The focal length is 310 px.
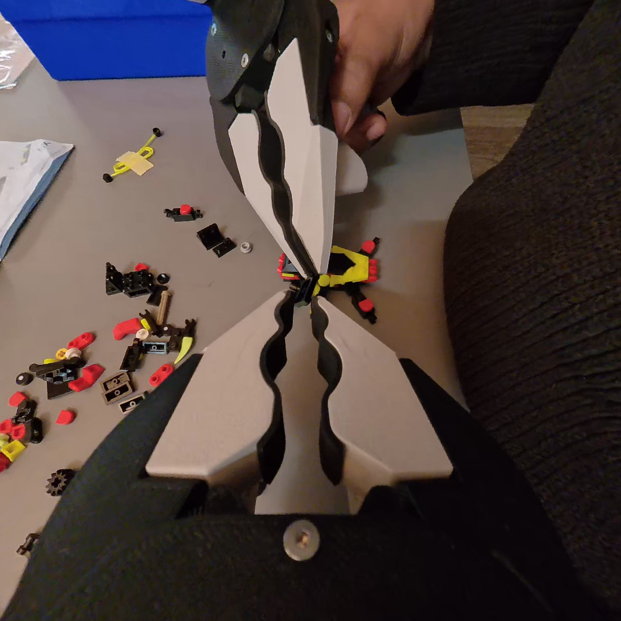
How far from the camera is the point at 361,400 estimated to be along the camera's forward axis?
80 mm

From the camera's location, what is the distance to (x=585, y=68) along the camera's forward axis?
0.457 feet

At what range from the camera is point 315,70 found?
0.451 feet

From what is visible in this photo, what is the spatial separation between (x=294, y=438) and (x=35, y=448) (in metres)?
0.148

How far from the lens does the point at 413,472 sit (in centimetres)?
6.3

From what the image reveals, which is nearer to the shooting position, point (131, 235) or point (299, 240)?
point (299, 240)

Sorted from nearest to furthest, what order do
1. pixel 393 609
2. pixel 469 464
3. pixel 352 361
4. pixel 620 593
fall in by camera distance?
1. pixel 393 609
2. pixel 469 464
3. pixel 352 361
4. pixel 620 593

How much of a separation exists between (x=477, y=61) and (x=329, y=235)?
0.572ft

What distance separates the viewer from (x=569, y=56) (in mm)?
151

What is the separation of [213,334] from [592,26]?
241mm

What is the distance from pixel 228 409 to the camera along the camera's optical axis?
0.076m

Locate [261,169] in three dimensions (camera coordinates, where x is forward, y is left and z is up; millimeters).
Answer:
(168, 26, 73)

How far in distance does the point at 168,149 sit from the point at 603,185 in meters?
0.313

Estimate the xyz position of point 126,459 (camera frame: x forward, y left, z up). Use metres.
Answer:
(0.064, 0.039, -0.032)

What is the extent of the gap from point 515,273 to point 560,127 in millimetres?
65

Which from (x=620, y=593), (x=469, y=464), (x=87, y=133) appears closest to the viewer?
(x=469, y=464)

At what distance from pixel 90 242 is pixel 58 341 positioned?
0.084 metres

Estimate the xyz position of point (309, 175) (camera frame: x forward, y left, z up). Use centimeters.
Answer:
(14.6, 0.1, 6.1)

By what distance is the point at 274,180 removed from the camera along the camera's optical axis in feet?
0.550

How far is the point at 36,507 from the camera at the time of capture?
15.5 cm

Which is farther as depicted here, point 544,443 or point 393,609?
point 544,443

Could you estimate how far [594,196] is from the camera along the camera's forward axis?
0.416ft

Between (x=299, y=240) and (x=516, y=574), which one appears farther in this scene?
(x=299, y=240)
